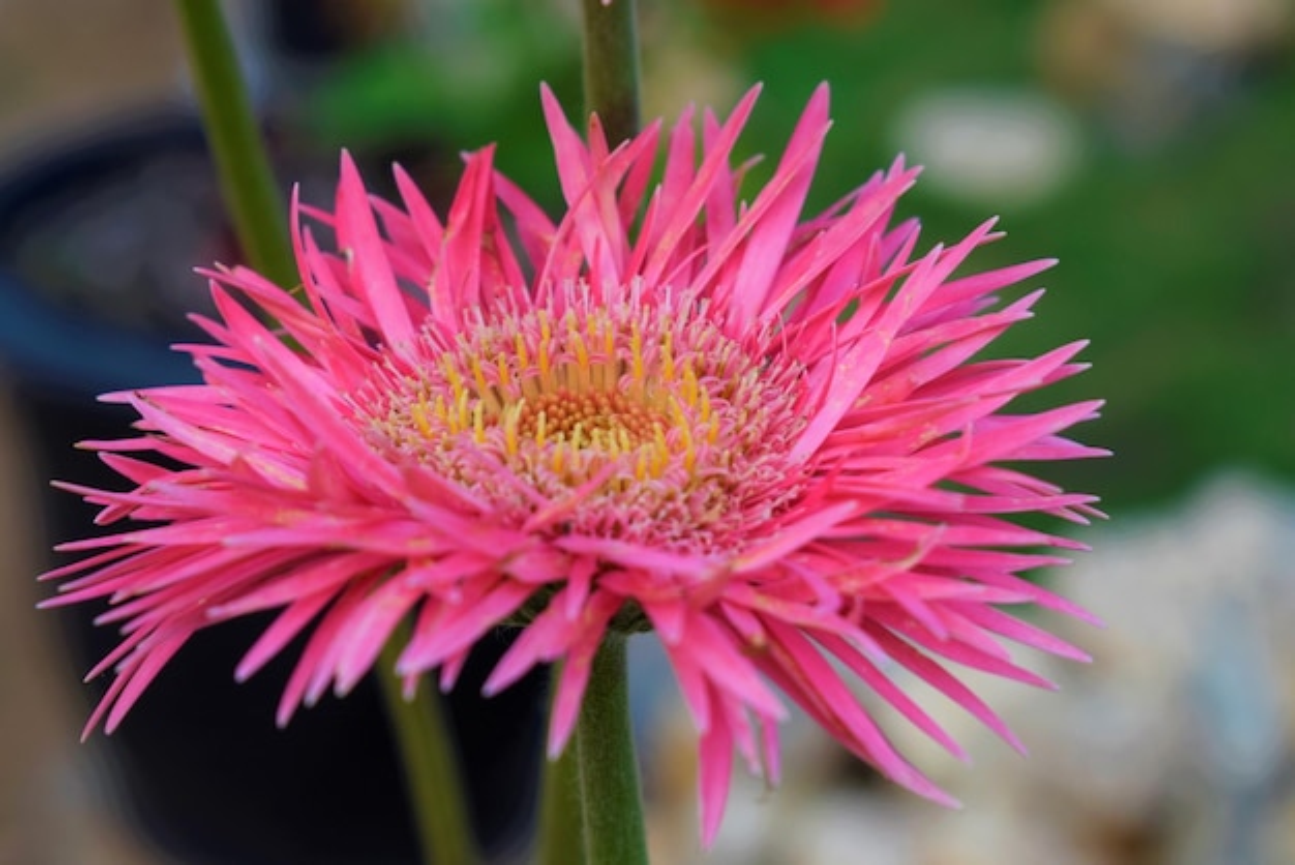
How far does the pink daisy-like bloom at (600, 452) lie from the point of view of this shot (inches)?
10.9 inches
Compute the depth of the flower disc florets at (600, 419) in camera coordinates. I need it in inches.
11.3 inches
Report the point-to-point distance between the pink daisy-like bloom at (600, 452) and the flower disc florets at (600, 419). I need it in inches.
0.4 inches
